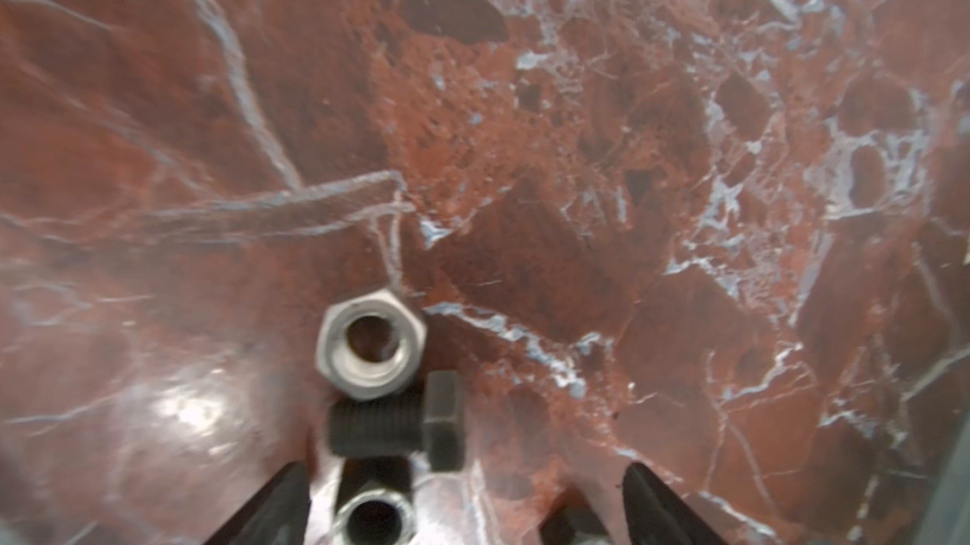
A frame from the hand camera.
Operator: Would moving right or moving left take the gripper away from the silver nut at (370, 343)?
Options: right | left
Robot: right
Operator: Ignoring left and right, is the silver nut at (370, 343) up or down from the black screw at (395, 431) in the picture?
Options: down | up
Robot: up
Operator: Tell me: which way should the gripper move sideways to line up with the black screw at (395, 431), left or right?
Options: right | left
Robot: left
